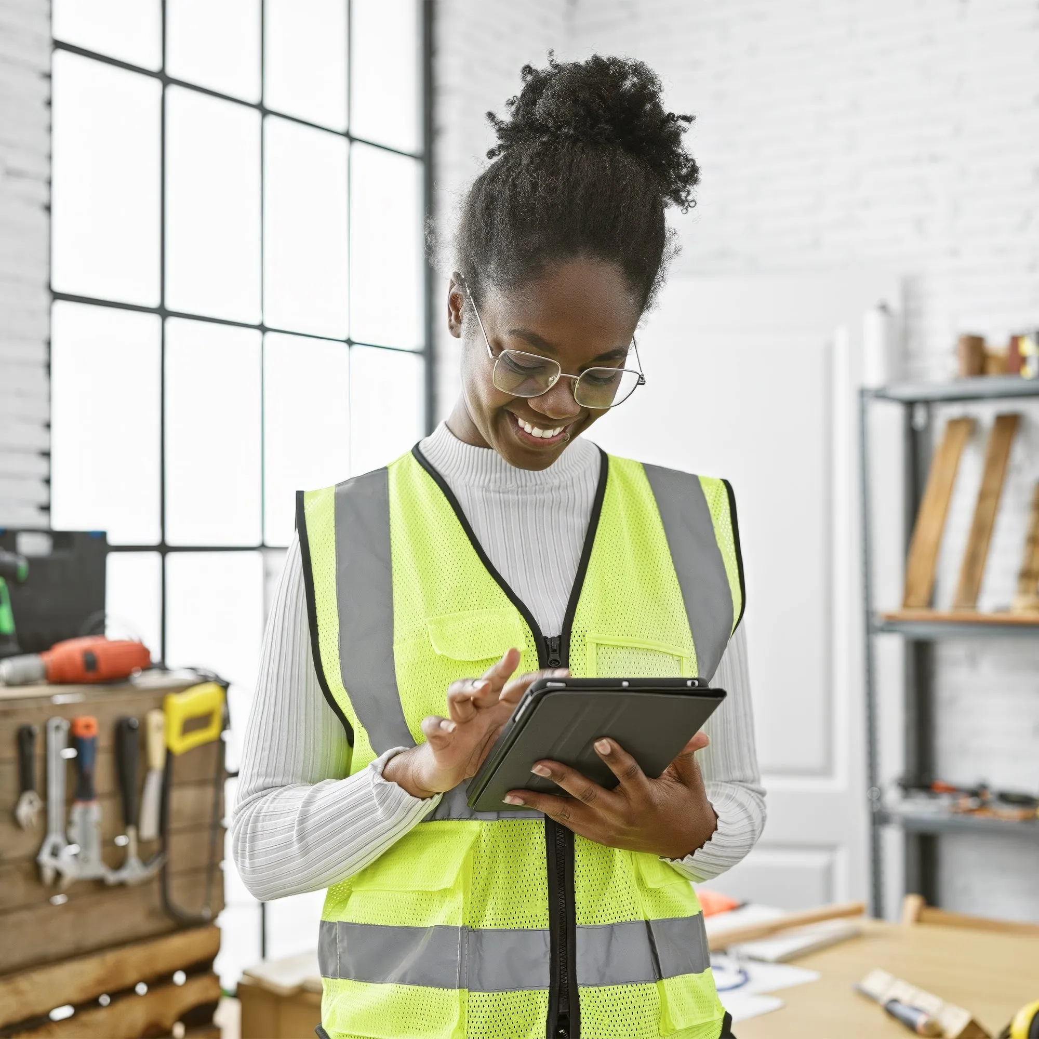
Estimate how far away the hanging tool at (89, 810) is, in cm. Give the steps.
Edges: (76, 716), (91, 879)
Physical span parallel to the image plane ≈ 28.5 cm
Span in the image = √((91 − 76)² + (879 − 716)²) = 164 px
Focal length ≈ 1240 px
Distance = focal length × physical span / span in the image = 1240 × 28.5 / 164 = 215.5 cm
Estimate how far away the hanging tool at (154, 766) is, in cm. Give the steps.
Edges: (157, 709), (148, 841)
Physical span parallel to the image plane ≈ 24.3 cm
Span in the image = √((157 − 148)² + (841 − 709)²) = 132 px
Distance = focal length × physical span / span in the image = 1240 × 24.3 / 132 = 228.3 cm
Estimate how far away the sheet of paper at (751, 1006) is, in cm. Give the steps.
Edges: (730, 1015), (780, 998)
Physical span parallel to the image plane ≈ 8.5 cm
Span in the image = √((780 − 730)² + (1015 − 998)²) = 53 px
Distance = focal length × physical span / span in the image = 1240 × 8.5 / 53 = 198.9 cm
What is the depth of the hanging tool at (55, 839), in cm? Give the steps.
Edges: (59, 716), (58, 886)
Physical span parallel to the image plane ≈ 28.9 cm
Span in the image = √((59 − 58)² + (886 − 716)²) = 170 px
Distance = focal length × physical span / span in the image = 1240 × 28.9 / 170 = 210.8 cm
